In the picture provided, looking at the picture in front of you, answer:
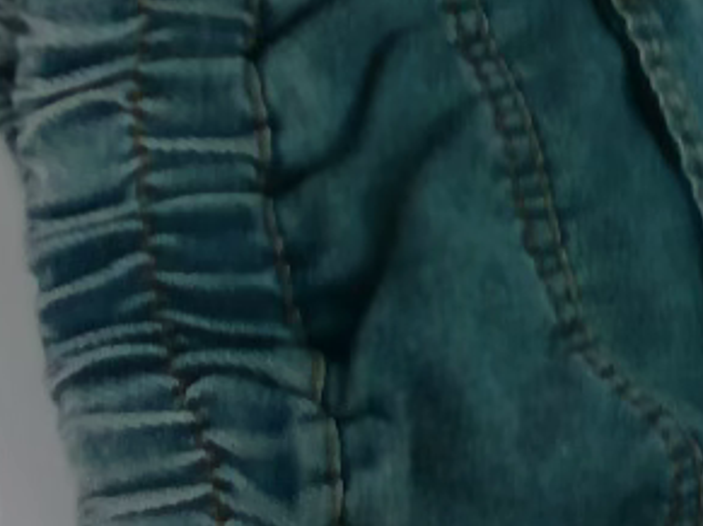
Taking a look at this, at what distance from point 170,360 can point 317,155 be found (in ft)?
0.139

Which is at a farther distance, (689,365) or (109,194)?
(689,365)

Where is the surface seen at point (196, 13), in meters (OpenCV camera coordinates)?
(-0.024, -0.039, 0.232)

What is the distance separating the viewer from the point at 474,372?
0.243 m

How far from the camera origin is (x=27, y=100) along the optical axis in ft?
0.721

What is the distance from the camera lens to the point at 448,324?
243 mm

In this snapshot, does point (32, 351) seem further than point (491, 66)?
No

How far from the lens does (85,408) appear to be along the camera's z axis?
22.3 centimetres

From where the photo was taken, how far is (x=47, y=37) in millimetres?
220

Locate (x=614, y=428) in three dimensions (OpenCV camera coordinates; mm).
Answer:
(45, 29, 251)

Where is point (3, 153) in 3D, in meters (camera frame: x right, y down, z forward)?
(-0.053, -0.017, 0.234)

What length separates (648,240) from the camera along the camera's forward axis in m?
0.276

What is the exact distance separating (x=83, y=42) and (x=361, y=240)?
5.3cm

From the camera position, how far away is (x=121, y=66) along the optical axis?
0.225 m

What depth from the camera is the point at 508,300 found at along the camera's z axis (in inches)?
9.93

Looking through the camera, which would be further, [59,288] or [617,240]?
[617,240]

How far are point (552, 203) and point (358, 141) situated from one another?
41 millimetres

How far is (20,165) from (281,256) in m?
0.041

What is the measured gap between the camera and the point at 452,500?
0.234 m

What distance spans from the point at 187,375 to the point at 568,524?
68 mm

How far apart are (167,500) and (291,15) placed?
8.1cm
